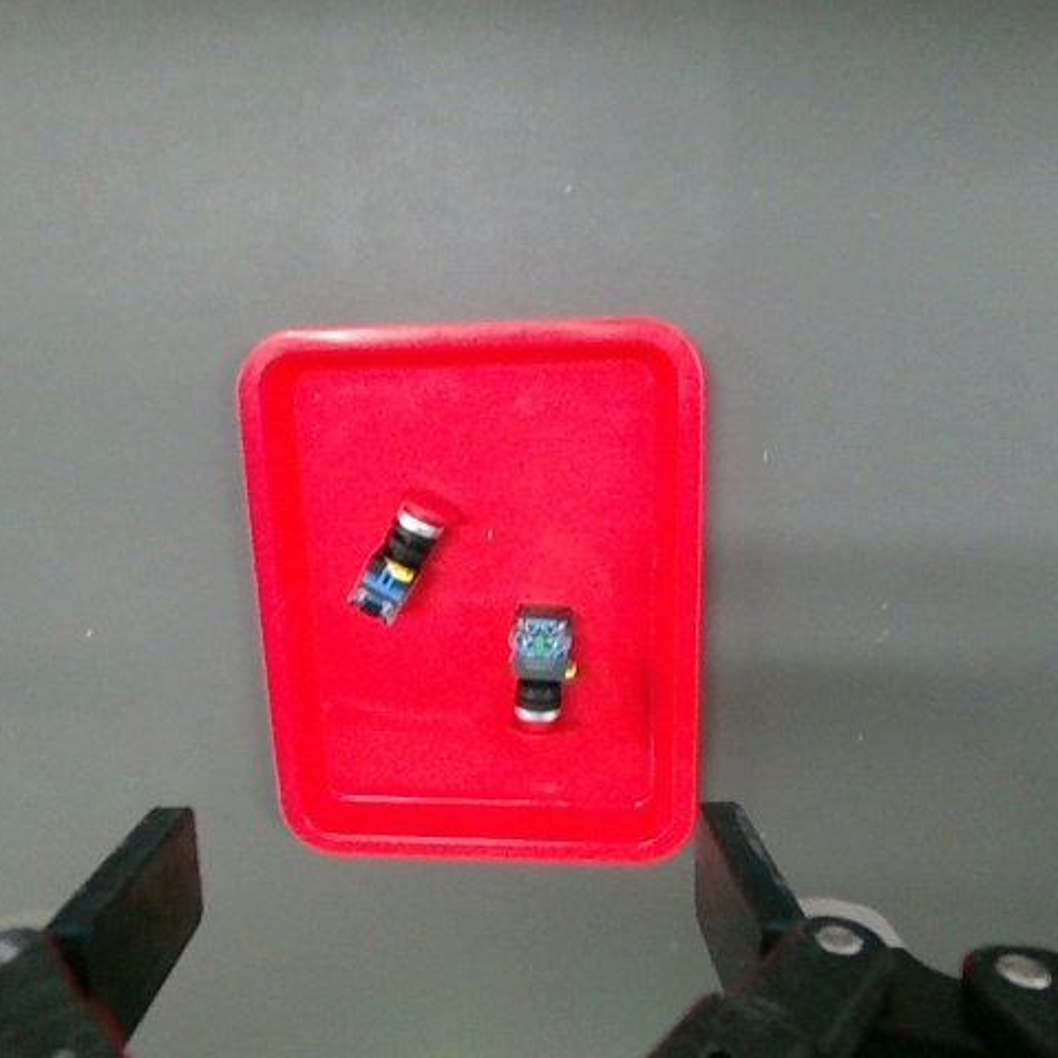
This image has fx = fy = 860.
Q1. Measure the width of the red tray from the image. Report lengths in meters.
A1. Roughly 0.265 metres.

